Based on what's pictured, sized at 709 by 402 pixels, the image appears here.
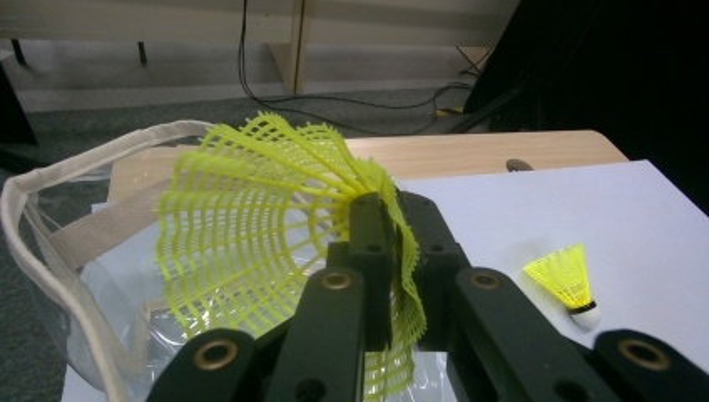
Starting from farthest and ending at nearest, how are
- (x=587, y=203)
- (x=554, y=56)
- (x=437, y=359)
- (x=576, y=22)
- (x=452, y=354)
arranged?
(x=554, y=56) → (x=576, y=22) → (x=587, y=203) → (x=437, y=359) → (x=452, y=354)

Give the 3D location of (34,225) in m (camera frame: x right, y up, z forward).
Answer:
(-0.169, -0.013, 0.189)

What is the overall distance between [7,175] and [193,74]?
0.766m

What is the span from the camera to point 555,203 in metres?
0.494

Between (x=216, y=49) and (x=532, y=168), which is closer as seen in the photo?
(x=532, y=168)

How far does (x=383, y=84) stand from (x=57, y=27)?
132.8 cm

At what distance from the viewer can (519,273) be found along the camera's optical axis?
40.4cm

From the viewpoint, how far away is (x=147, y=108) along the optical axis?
4.619ft

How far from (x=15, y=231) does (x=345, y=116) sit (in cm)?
156.0

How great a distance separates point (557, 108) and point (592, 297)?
51.66 inches

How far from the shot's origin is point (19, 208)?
17.3 centimetres

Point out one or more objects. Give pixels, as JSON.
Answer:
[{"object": "yellow shuttlecock", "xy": [249, 226]}]

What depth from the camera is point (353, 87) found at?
5.947 feet

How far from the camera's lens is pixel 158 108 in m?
1.419

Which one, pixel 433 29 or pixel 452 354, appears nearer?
pixel 452 354

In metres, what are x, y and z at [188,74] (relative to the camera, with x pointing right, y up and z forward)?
(-0.734, 0.556, 1.584)

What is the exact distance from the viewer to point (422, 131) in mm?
1712

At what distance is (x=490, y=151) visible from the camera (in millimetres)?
575
